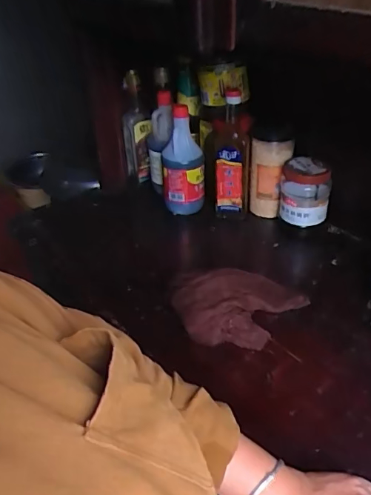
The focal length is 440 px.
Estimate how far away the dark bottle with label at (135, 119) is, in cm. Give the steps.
Opposite edges: (135, 70), (135, 178)
Physical size ≈ 25.5 cm
Size in pixels = 178 - 70 = 108 px
Depth = focal length · physical size / size in pixels = 440 · 25.5 / 108 = 103.9 cm
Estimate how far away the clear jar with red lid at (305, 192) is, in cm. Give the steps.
Opposite edges: (304, 156), (304, 227)
Physical size ≈ 14.1 cm
Size in pixels = 227 - 156 = 71 px
Depth = focal length · physical size / size in pixels = 440 · 14.1 / 71 = 87.4 cm
